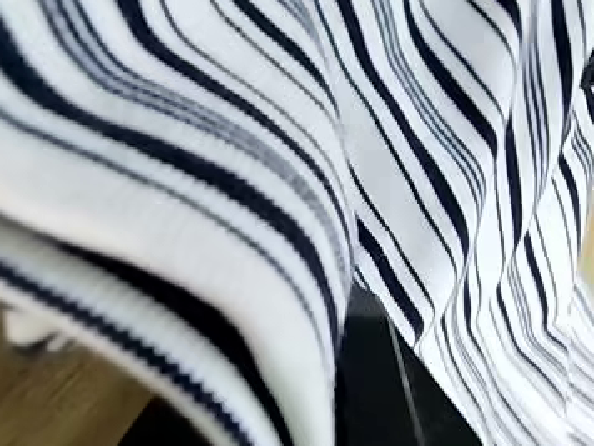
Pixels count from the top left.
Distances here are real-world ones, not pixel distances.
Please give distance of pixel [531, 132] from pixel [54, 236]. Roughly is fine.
0.14 m
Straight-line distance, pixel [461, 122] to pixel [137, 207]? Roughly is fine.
0.09 m
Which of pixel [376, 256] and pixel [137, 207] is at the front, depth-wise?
pixel [137, 207]
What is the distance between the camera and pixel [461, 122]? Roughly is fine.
0.13 m
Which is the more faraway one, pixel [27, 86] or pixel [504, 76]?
pixel [504, 76]
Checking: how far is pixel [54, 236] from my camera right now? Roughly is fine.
0.06 m
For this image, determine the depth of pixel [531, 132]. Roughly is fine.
0.15 m
